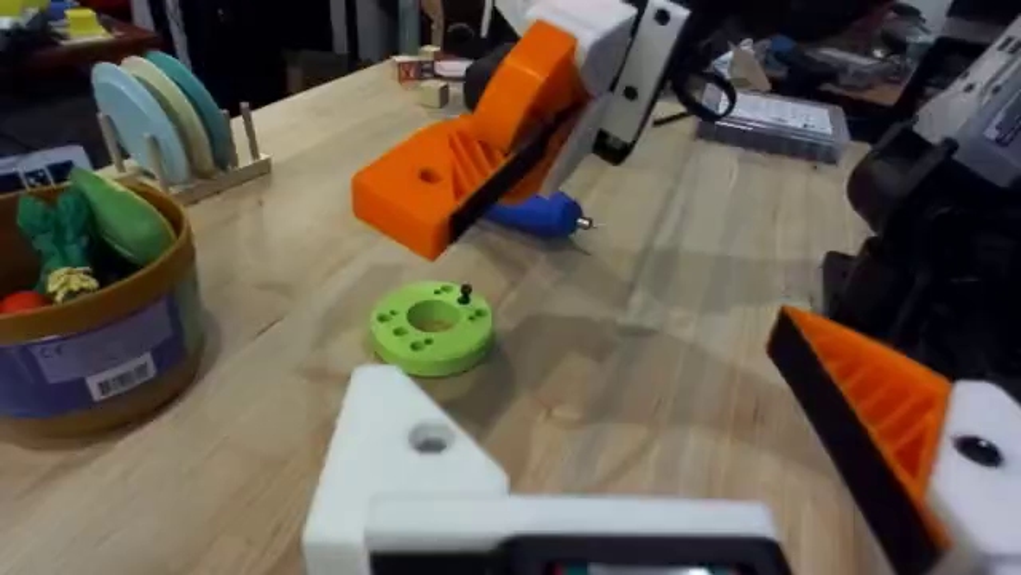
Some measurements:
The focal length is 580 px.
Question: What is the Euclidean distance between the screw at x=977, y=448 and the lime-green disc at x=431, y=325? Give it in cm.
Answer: 33.2 centimeters

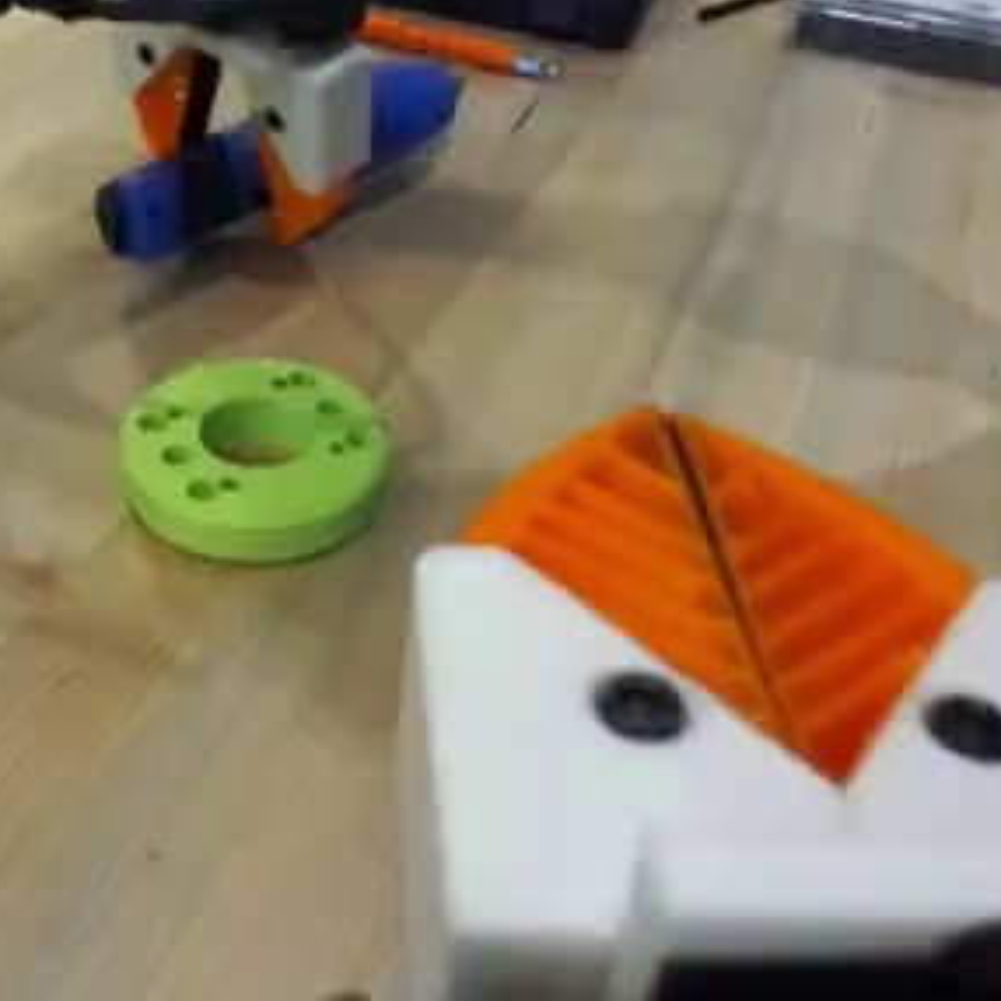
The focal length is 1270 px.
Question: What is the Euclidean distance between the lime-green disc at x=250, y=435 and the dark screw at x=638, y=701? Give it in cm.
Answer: 32.9 centimeters

